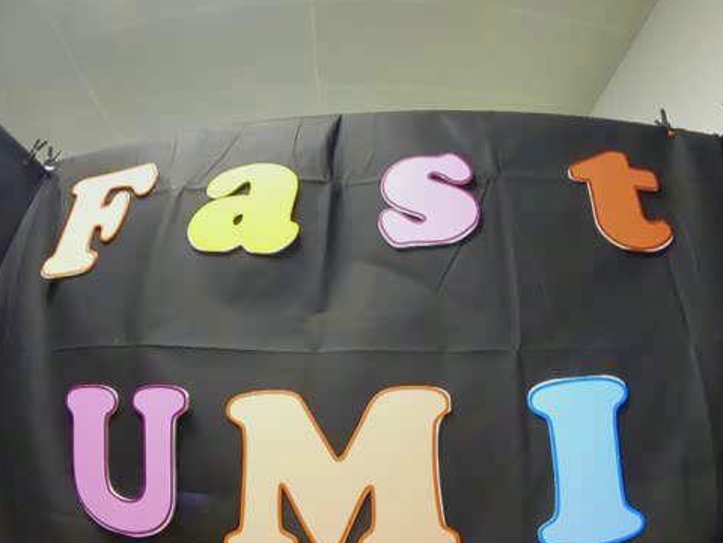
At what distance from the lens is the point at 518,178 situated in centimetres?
98.4

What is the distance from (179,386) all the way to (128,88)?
2312 millimetres

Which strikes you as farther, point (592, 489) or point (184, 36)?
point (184, 36)

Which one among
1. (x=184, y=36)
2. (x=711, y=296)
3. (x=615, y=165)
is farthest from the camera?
(x=184, y=36)

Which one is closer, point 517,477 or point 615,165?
point 517,477

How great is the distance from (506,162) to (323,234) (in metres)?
0.447

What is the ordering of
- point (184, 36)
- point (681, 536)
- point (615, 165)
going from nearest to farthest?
point (681, 536)
point (615, 165)
point (184, 36)

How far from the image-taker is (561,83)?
2.431 m

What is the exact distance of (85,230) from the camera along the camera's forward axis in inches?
40.11

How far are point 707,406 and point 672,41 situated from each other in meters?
2.026

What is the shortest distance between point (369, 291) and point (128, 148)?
0.865m

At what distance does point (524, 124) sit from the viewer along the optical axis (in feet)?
3.569

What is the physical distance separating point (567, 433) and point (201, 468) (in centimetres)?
61.1

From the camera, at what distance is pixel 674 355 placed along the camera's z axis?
27.48 inches

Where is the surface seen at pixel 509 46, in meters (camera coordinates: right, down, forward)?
(0.733, -1.398, 2.205)

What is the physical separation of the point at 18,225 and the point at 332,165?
85.1cm

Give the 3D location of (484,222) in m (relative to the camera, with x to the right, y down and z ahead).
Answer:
(0.241, -0.116, 0.928)

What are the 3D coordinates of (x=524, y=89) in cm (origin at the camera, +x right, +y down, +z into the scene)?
(89.7, -123.2, 248.2)

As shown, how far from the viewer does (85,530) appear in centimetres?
66.0

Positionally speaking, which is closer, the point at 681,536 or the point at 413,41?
the point at 681,536

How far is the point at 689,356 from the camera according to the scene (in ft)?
2.257

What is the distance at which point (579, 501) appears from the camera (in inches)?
23.59

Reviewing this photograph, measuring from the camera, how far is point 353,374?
778 millimetres
